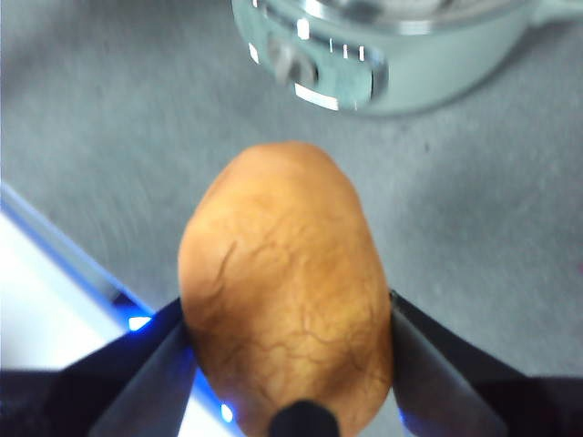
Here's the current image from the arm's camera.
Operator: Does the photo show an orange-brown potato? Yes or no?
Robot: Yes
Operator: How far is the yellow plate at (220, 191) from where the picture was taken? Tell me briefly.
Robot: I can't spot any yellow plate.
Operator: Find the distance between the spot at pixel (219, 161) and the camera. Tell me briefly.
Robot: About 365 mm from the camera.
